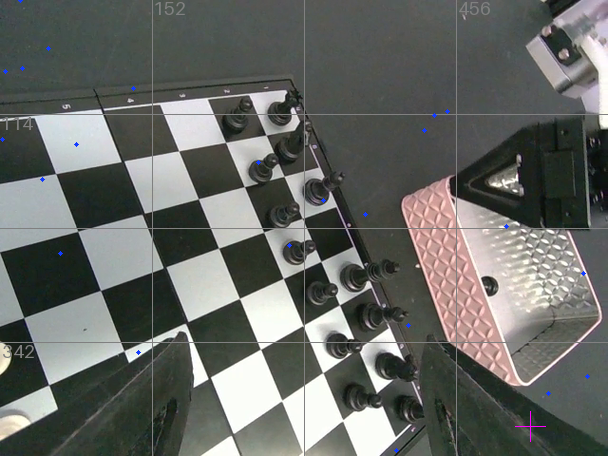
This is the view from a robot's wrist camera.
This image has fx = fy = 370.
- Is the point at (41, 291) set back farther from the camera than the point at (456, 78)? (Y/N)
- N.
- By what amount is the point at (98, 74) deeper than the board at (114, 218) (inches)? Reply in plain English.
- The distance from the camera to the point at (98, 74) exceeds that to the board at (114, 218) by 1.3 inches.
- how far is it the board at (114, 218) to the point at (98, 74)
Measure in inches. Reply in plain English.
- Straight-line distance, the board at (114, 218) to the point at (98, 74): 3.9 inches.
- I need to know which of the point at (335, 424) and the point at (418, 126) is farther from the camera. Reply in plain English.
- Between the point at (335, 424) and the point at (418, 126), the greater distance from the camera belongs to the point at (418, 126).
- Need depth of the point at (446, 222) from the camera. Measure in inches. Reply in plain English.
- Measured from the camera, the point at (446, 222) is 11.5 inches away.
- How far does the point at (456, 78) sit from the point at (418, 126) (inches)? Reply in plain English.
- The distance of the point at (418, 126) from the point at (456, 78) is about 4.7 inches.
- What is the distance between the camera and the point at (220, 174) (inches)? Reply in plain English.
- The z-distance from the camera to the point at (220, 174) is 9.1 inches.
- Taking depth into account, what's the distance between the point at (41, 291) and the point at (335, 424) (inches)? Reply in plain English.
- The segment joining the point at (41, 291) and the point at (335, 424) has a length of 6.9 inches.
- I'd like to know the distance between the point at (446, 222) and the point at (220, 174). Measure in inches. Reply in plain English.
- Going straight from the point at (446, 222) to the point at (220, 174) covers 6.9 inches.
